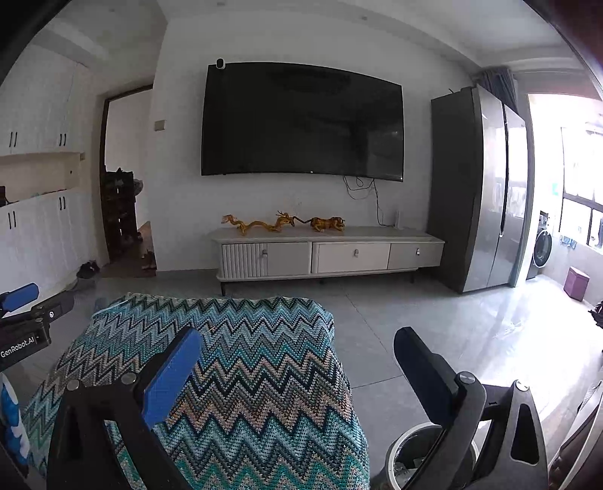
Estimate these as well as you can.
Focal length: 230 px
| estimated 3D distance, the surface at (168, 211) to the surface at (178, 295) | 0.63 m |
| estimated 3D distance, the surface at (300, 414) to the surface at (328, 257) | 1.32 m |
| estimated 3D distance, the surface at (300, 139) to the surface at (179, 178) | 0.92 m |
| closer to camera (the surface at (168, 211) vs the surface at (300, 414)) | the surface at (300, 414) |
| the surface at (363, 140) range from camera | 1.55 m |
